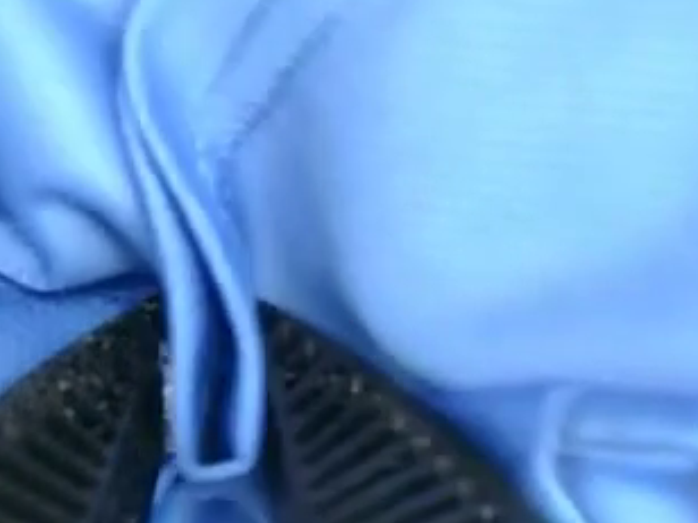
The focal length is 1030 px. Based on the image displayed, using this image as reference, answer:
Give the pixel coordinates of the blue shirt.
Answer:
(547,39)

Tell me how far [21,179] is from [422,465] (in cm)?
5.7

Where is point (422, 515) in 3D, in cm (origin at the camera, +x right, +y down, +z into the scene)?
(0.6, 2.3, 9.7)

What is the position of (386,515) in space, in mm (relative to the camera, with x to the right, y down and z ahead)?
(3, 23, 97)

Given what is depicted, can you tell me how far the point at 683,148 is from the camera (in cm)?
12.5

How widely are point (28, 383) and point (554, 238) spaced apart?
0.204ft

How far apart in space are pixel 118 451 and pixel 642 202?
0.067m

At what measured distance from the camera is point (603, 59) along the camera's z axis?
0.396 feet

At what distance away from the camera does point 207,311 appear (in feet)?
0.408

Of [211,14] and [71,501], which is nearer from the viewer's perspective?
[71,501]

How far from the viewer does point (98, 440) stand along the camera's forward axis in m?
0.104

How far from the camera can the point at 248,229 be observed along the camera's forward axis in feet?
0.417

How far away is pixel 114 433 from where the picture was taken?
0.346 ft

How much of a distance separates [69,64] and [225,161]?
2.2 centimetres

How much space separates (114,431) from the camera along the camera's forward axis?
10.6 cm

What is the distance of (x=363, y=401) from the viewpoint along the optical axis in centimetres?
11.1
